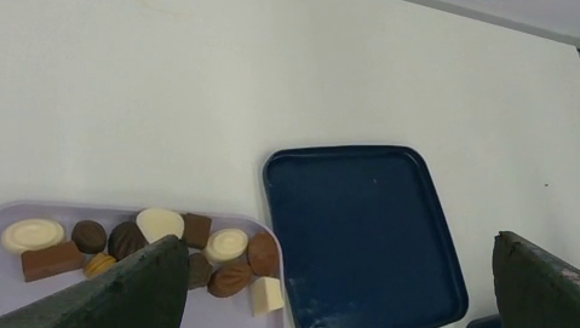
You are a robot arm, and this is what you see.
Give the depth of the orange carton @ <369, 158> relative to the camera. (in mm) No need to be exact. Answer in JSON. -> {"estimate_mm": null}
What's the distance to the table @ <127, 44> from the camera position? (in mm) No need to be exact. Answer in JSON. -> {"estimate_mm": 478}
i need the depth for the point at <34, 219>
(in mm) No need to be exact. Answer in JSON. -> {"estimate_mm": 377}
In this picture, how far from the camera is the point at <391, 22>? (in mm) No need to be exact. Answer in JSON. -> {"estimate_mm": 637}
